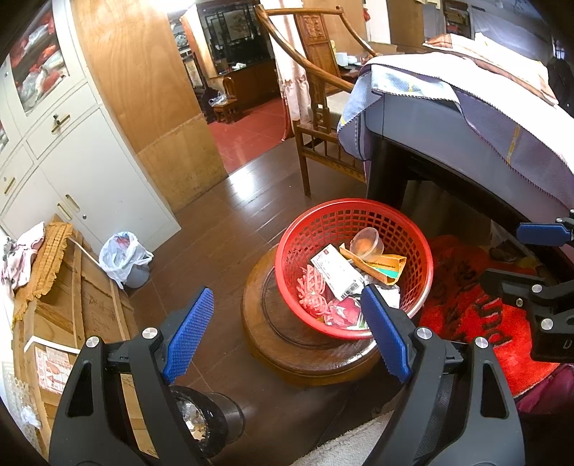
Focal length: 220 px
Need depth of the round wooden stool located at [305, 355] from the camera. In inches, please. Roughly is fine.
14 in
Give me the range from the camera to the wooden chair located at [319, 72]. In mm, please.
583 mm
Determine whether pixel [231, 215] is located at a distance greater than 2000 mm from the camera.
No
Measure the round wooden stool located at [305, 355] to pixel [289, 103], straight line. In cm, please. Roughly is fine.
179 cm
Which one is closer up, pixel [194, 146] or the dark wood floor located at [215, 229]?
The dark wood floor located at [215, 229]
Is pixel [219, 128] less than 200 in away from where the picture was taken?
Yes
